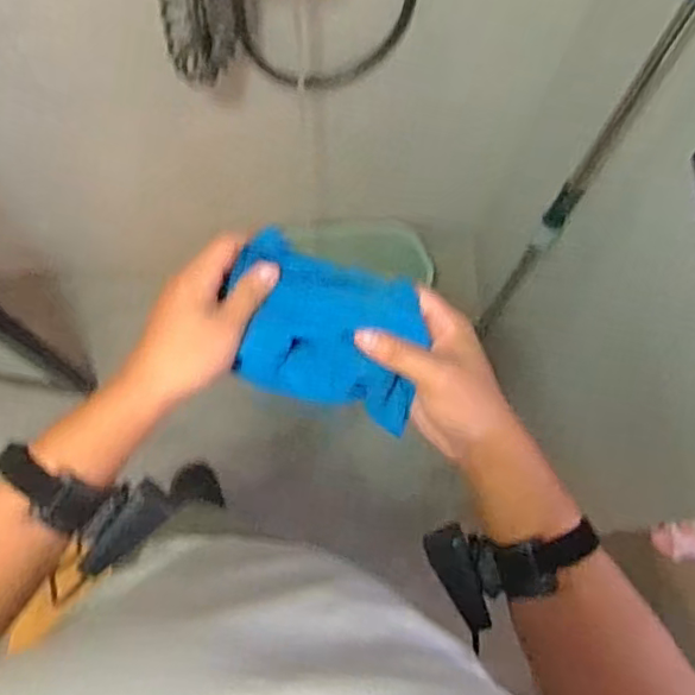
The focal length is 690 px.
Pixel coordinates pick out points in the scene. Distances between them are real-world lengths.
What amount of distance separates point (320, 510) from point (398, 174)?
0.726 m

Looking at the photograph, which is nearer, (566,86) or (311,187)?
(566,86)

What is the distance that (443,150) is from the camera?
1.307 meters

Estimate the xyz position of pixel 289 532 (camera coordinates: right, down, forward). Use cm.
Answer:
(-12.8, 40.6, 149.7)

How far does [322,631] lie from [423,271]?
3.967 ft

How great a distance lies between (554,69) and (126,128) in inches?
27.71

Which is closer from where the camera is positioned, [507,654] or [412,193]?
[507,654]

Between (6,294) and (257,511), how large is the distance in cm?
68.6

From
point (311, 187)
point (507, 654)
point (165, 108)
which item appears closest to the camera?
point (507, 654)

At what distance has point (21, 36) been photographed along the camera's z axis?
955mm

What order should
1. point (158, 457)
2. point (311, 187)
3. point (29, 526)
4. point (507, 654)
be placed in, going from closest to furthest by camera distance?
1. point (29, 526)
2. point (507, 654)
3. point (311, 187)
4. point (158, 457)

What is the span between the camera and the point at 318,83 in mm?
1059

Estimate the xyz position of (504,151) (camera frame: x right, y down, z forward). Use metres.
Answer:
(0.291, -0.363, 1.283)

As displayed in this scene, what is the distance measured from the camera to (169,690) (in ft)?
0.825

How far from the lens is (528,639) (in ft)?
1.619

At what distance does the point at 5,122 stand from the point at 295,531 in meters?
0.967

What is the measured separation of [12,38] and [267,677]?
982mm

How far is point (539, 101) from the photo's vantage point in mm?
1174

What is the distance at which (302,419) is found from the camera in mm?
1518

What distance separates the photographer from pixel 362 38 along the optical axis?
3.222 ft

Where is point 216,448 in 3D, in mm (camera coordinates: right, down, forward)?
(-295, 228, 1545)

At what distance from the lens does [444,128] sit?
127.0 centimetres

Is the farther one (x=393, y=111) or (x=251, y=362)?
(x=393, y=111)
